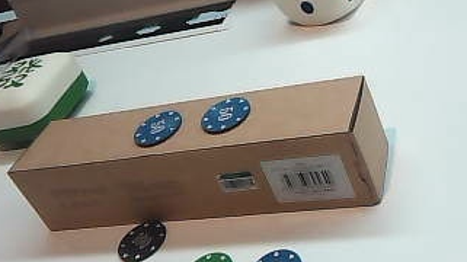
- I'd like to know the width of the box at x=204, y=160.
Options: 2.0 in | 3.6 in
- 3.6 in
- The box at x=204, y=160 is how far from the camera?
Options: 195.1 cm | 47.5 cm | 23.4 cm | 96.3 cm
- 47.5 cm
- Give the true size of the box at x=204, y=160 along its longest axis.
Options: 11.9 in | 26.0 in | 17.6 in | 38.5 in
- 11.9 in
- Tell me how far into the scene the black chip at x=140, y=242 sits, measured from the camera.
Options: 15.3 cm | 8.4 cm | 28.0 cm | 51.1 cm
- 51.1 cm
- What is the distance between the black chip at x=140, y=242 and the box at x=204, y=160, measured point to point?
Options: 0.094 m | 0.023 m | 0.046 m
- 0.094 m
